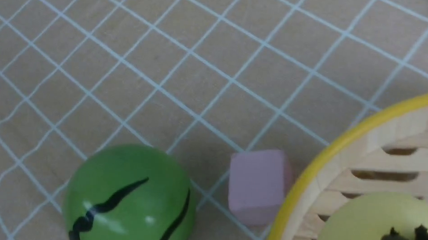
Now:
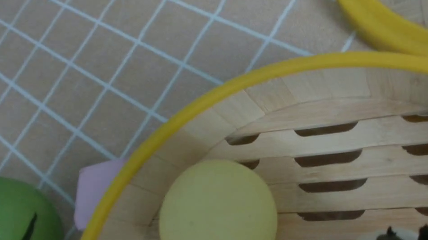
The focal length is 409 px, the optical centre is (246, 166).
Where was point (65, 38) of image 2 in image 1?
[185, 27]
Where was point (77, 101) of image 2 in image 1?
[198, 89]
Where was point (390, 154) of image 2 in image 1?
out of view
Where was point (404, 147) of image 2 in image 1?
out of view
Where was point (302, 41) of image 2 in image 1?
out of view
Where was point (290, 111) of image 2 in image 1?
out of view
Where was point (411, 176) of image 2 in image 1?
out of view
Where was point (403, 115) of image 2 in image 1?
out of view
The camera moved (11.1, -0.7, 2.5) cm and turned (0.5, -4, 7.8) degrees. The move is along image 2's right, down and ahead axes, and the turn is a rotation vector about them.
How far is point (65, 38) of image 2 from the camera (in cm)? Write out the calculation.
Match in image 1: (185, 27)
Lens distortion: small
With the camera's turn undone = (185, 27) rotated by (-0.5, 4, -7.8) degrees = (196, 40)
Parallax in x = 196 - 65 = 131 px
Pixels from centre = 196 - 246 = -50 px
Depth = (focal length · move right - pixels from centre · move ahead) / parallax = (409 · 11.1 - (-50) · 2.5) / 131 = (4539.9 - (-125)) / 131 = 4664.9 / 131 = 35.6 cm
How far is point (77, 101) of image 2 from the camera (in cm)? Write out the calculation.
Match in image 1: (198, 89)
Lens distortion: small
With the camera's turn undone = (198, 89) rotated by (-0.5, 4, -7.8) degrees = (217, 98)
Parallax in x = 217 - 77 = 140 px
Pixels from centre = 217 - 246 = -29 px
Depth = (focal length · move right - pixels from centre · move ahead) / parallax = (409 · 11.1 - (-29) · 2.5) / 140 = (4539.9 - (-72.5)) / 140 = 4612.4 / 140 = 32.9 cm
